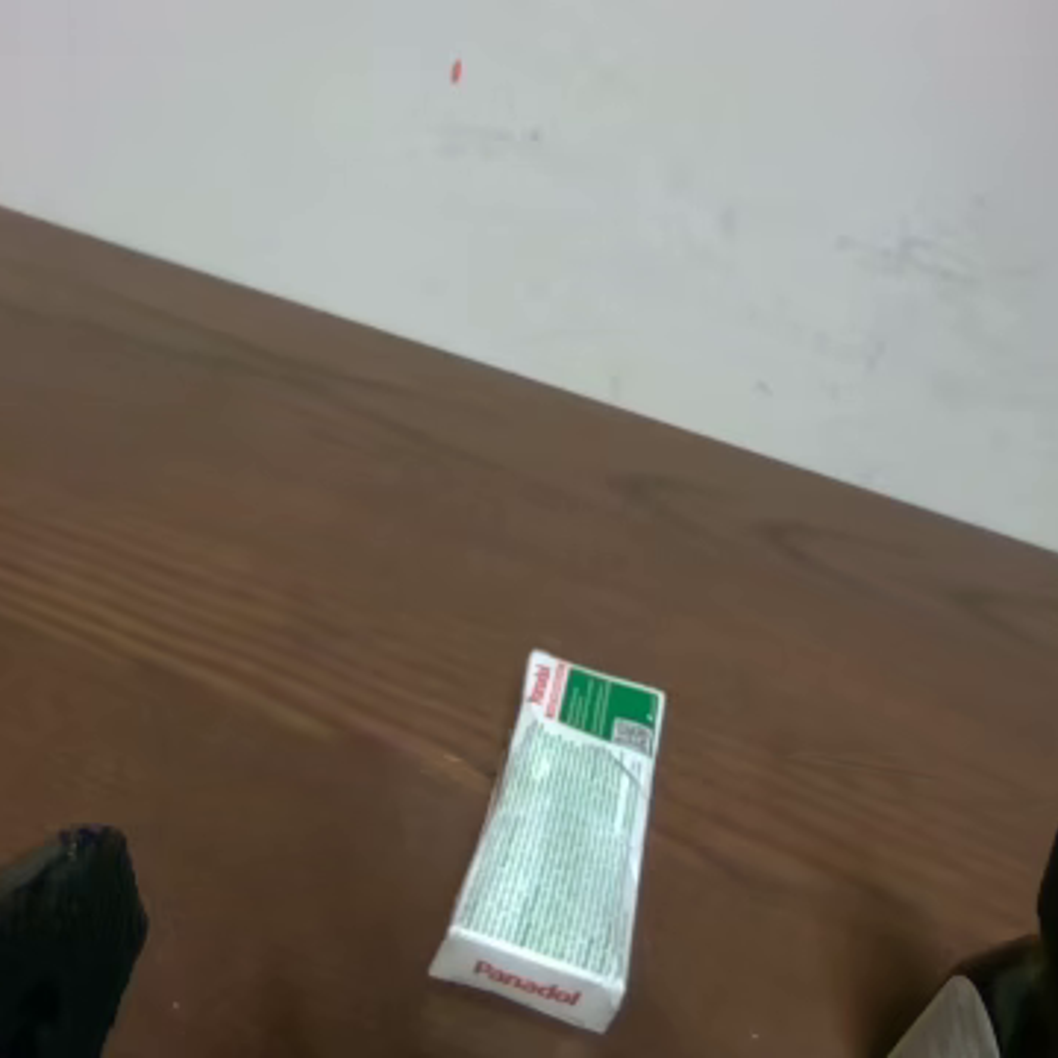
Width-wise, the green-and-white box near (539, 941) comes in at 1.8in.
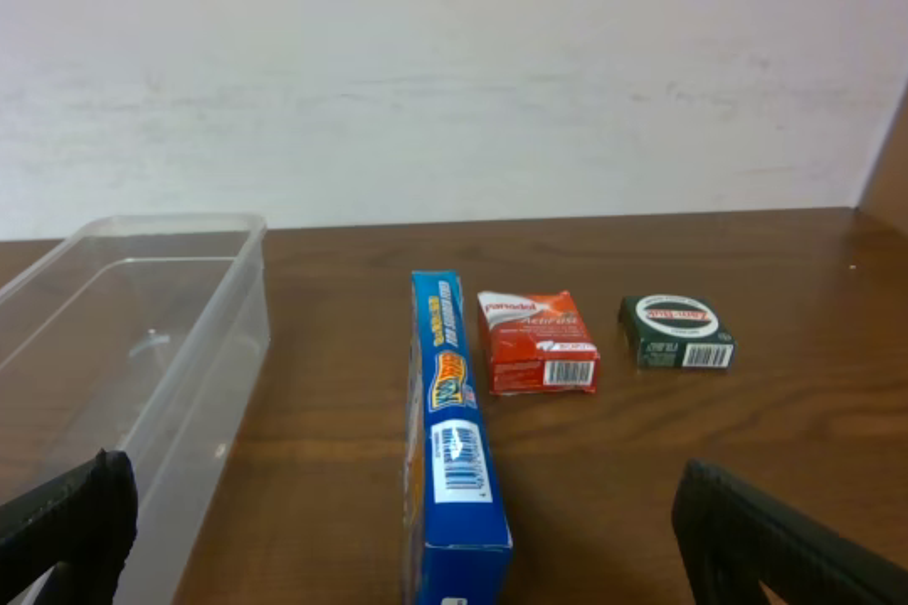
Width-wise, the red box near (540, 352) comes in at 2.7in.
